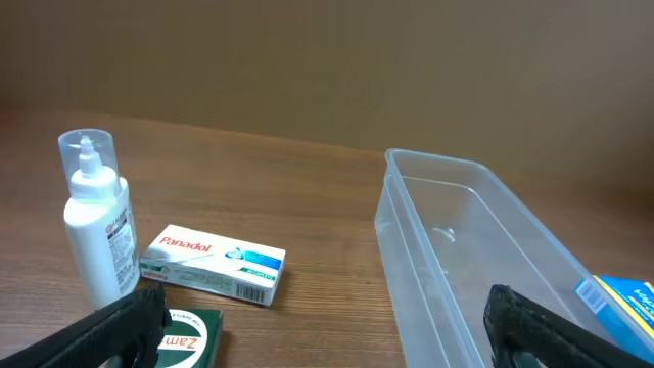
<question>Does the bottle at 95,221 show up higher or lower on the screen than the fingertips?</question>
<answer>Higher</answer>
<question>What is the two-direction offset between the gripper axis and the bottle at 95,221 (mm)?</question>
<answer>Left 155 mm, down 47 mm</answer>
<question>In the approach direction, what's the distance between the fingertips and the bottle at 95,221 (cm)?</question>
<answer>Roughly 11.6 cm</answer>
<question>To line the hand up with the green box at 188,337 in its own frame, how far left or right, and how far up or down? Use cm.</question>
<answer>Left 9.6 cm, down 12.2 cm</answer>
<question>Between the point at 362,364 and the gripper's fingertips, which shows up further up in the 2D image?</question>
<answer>The gripper's fingertips</answer>
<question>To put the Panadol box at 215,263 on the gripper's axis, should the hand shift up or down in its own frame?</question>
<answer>Down</answer>
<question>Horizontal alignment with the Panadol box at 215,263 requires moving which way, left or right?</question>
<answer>Left</answer>
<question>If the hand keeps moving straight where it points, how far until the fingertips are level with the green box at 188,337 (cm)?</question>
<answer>Roughly 8.6 cm</answer>
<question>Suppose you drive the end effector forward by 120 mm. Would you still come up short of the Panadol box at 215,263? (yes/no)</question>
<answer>Yes</answer>
